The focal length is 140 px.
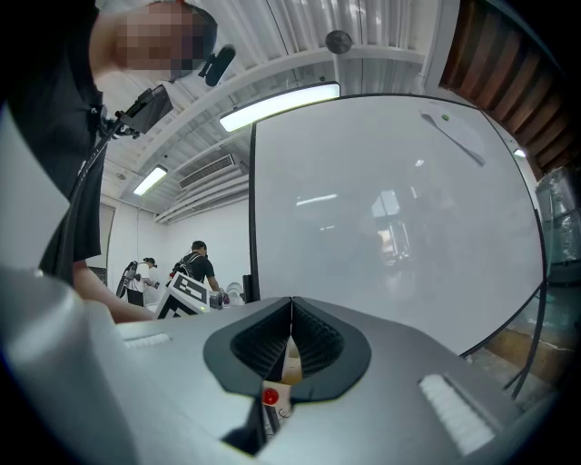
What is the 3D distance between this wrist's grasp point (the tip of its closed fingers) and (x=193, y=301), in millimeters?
142

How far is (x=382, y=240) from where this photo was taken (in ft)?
0.88

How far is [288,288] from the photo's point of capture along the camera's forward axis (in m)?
0.30

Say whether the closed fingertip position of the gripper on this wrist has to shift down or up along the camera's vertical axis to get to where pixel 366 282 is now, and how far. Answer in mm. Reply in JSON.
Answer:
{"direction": "down", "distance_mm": 59}

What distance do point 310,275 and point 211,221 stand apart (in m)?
2.90

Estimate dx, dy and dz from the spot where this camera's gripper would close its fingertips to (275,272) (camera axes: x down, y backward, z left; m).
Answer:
(0.045, -0.209, 0.032)

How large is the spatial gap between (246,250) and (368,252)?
2194mm

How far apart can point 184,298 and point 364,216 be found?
1.184 feet

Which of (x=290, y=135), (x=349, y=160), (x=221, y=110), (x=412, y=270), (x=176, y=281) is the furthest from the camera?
(x=221, y=110)

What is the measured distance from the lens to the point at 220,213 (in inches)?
101.95

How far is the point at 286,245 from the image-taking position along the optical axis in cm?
32.3

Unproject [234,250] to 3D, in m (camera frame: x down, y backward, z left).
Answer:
(0.347, -2.306, 1.015)

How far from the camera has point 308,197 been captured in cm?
33.4

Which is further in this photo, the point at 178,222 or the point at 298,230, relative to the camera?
the point at 178,222

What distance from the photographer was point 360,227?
0.944 feet

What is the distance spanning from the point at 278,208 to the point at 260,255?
128mm

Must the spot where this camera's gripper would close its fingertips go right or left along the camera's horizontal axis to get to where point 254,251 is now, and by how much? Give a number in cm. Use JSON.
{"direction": "left", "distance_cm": 8.8}

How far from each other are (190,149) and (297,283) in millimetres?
2400

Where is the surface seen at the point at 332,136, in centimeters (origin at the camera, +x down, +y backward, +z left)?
(-27.7, -35.0, -12.0)

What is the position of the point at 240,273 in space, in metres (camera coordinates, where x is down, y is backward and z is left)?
(0.728, -2.171, 0.876)

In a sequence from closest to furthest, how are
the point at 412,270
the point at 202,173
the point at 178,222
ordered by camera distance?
the point at 412,270 < the point at 202,173 < the point at 178,222

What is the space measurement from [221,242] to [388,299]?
2691mm

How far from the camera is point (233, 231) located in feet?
7.87

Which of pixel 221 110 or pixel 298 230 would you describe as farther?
pixel 221 110

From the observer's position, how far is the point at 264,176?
14.97 inches

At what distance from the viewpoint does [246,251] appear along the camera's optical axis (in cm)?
223.6

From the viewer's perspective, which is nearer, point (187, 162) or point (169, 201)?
point (187, 162)
